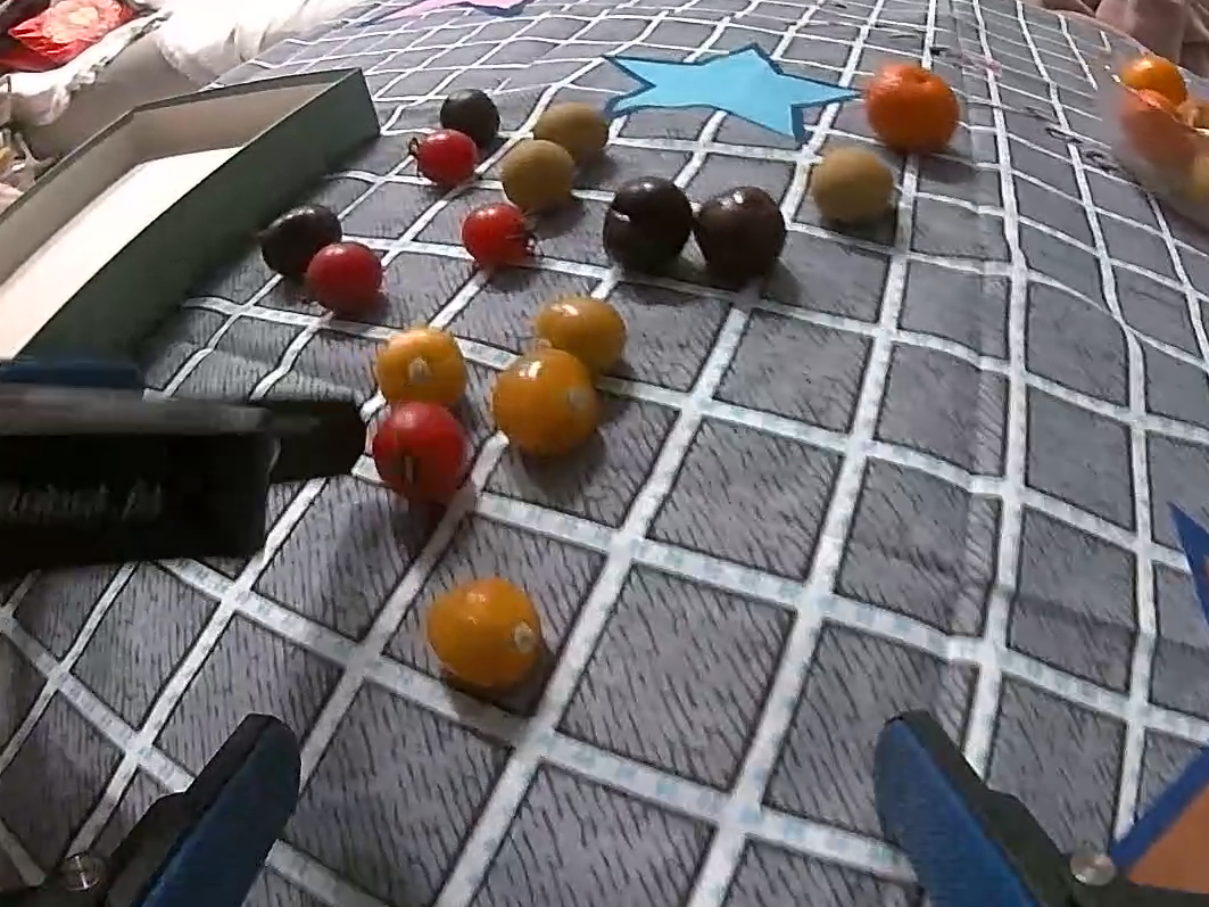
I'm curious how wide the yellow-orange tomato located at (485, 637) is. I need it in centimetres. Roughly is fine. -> 2 centimetres.
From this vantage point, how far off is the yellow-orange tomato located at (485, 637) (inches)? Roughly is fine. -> 5 inches.
